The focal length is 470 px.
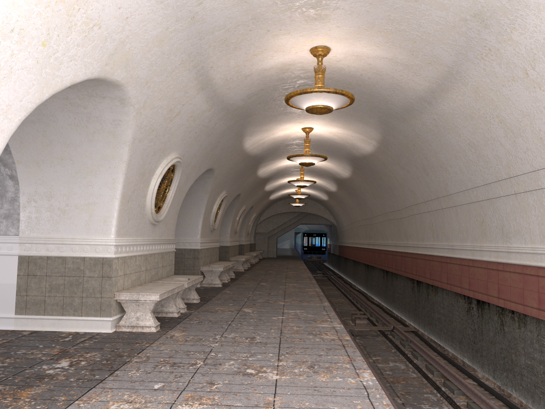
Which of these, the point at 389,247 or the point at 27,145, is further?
the point at 389,247

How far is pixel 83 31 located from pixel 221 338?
3813 mm

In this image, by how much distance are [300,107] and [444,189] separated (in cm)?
402

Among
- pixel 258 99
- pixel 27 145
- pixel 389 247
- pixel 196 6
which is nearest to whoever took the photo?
pixel 196 6

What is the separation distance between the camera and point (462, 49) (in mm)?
5601

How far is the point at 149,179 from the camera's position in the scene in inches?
285

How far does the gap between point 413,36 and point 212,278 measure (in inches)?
325

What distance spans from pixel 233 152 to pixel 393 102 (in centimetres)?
429

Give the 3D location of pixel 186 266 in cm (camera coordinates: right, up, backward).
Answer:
(-222, -159, -1221)

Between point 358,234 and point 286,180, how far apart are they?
424 cm

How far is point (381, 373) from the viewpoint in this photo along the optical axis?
8.60 m

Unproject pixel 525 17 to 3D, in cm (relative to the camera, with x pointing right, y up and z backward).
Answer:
(240, 178, -449)

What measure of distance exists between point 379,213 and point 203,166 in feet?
26.9

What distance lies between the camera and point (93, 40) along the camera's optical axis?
13.4 feet

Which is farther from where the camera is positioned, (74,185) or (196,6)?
(74,185)

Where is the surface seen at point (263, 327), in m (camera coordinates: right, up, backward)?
(-0.13, -1.75, -6.74)

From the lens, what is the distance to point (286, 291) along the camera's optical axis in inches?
451

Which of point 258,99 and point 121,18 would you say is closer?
point 121,18

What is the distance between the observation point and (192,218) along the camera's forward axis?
12260 mm

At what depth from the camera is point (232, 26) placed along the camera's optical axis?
5564 mm

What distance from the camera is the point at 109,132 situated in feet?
19.2

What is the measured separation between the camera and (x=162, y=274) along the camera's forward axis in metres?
8.61

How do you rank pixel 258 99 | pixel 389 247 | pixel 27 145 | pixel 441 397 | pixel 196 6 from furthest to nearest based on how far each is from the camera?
pixel 389 247 > pixel 258 99 > pixel 441 397 > pixel 27 145 > pixel 196 6
